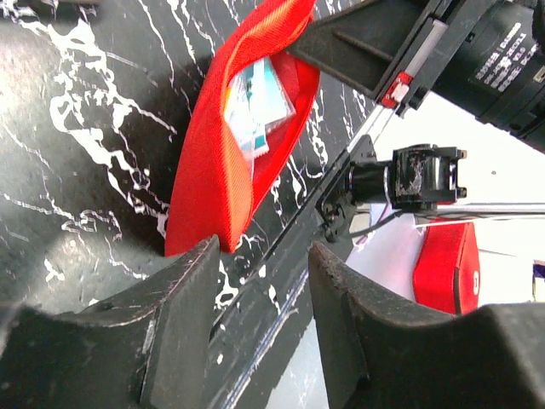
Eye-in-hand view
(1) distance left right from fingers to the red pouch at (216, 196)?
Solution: 2.2cm to the left
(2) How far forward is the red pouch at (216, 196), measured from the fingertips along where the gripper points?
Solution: ~2.3cm
